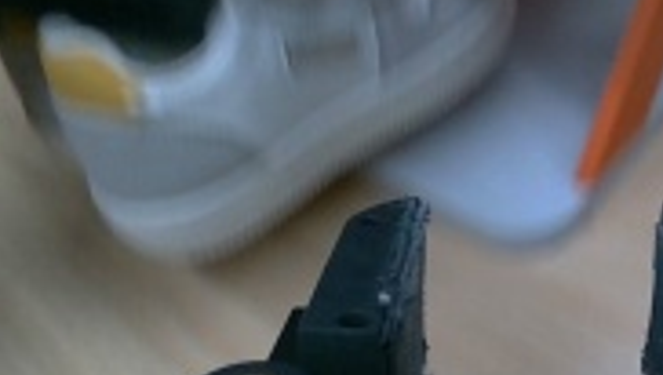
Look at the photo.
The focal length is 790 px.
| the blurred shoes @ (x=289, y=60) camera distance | 24 cm |
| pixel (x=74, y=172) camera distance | 35 cm |
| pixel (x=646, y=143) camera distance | 29 cm |
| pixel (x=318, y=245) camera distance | 29 cm |
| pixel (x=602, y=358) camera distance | 23 cm |
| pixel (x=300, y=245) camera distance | 29 cm |
